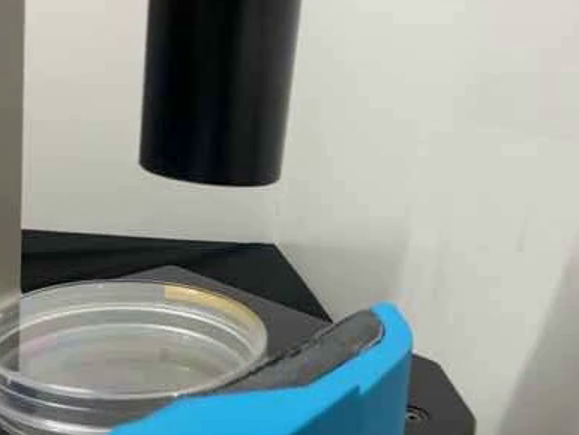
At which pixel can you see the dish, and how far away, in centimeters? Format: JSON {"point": [113, 353], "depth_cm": 22.5}
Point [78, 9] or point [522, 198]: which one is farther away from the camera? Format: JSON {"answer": "point [78, 9]"}
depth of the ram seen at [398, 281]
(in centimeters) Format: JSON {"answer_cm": null}
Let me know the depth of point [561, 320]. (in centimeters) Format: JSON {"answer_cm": 37.8}
